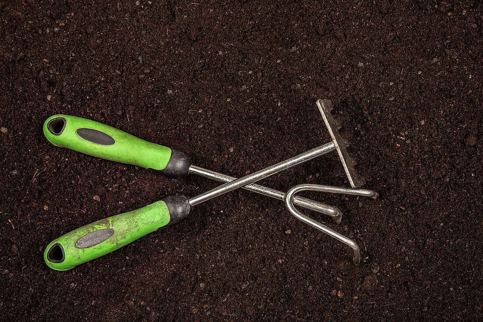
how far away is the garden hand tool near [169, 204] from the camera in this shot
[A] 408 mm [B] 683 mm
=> [A] 408 mm
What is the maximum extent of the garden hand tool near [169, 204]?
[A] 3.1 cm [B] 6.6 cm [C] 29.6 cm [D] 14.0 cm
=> [C] 29.6 cm
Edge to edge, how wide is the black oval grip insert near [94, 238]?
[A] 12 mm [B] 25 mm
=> [A] 12 mm
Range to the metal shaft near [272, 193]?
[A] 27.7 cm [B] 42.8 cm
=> [B] 42.8 cm
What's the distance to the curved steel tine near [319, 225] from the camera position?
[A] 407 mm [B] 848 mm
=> [A] 407 mm
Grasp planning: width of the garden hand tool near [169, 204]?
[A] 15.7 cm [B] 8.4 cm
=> [B] 8.4 cm
